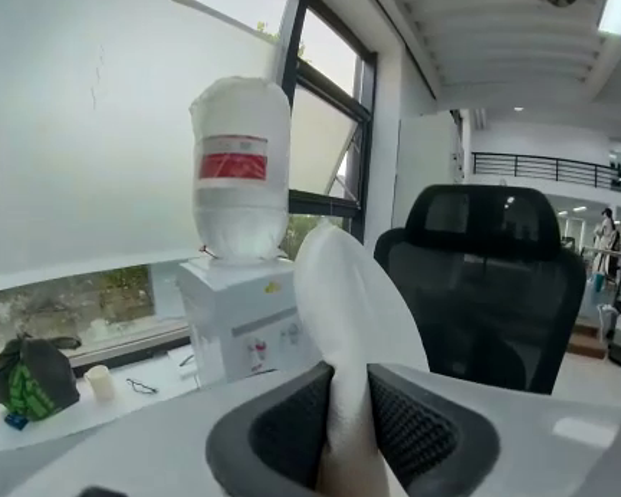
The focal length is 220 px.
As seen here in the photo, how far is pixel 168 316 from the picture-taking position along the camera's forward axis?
108.7 cm

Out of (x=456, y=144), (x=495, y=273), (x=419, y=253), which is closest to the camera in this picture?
(x=495, y=273)

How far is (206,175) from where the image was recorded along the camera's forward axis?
0.49 meters

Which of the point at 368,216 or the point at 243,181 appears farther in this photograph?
the point at 368,216

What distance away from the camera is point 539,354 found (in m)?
0.26

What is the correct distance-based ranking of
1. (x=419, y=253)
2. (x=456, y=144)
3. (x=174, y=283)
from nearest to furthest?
(x=419, y=253), (x=174, y=283), (x=456, y=144)

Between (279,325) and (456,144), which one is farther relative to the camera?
(456,144)

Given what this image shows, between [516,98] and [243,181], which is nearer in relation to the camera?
[243,181]

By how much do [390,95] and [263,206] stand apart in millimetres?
1775

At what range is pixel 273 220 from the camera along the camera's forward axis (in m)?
0.56

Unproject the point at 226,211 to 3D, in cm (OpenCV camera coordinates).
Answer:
(-19.7, -8.5, 50.0)

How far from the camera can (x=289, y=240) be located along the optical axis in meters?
1.47

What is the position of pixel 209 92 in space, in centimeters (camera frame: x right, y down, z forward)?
(-25.2, -36.7, 44.3)

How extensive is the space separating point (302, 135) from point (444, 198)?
1.19 metres

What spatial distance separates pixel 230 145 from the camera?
466 mm

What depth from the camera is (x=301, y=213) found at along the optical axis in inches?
54.08

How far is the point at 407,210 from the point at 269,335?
1441 mm

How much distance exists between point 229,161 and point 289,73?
97.2cm

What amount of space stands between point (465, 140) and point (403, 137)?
6.34m

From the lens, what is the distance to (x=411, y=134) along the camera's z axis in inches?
58.25

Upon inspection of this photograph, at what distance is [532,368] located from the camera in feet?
0.87

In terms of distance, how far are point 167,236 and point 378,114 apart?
180.6 centimetres

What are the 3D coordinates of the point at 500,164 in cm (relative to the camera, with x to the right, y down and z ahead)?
(613.1, -291.4, 521.4)
